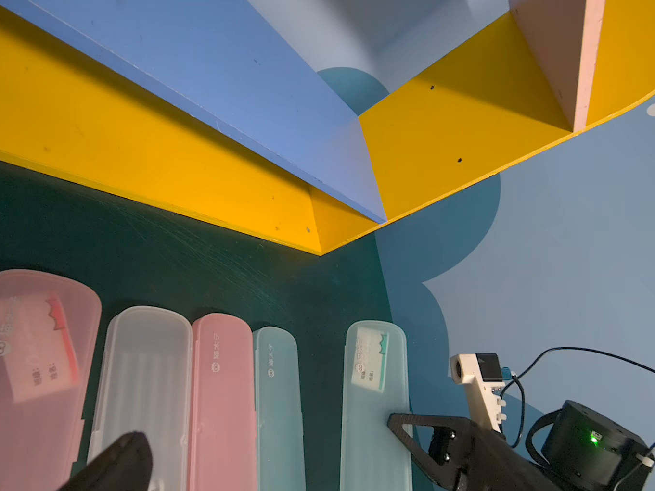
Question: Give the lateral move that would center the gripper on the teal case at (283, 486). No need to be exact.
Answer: 3 centimeters to the left

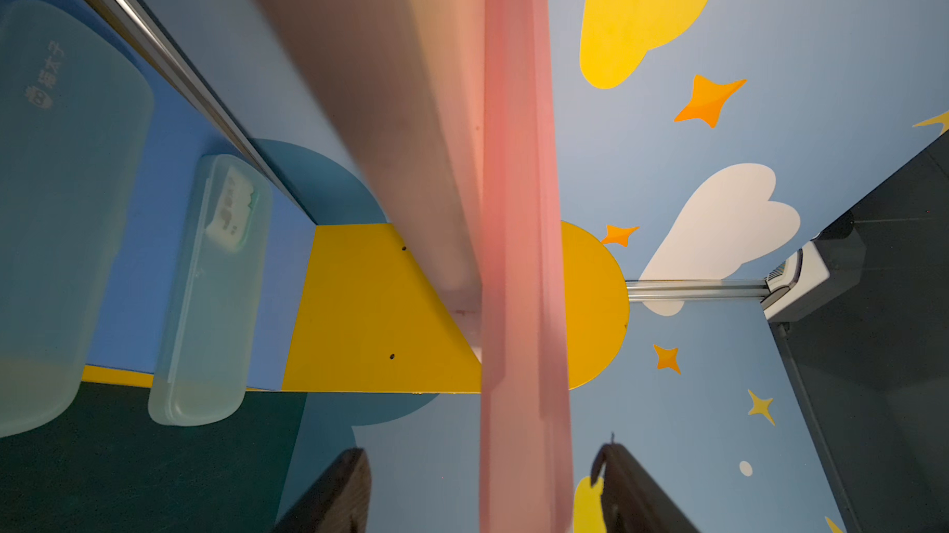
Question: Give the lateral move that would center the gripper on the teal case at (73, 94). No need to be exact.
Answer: 24 centimeters to the left

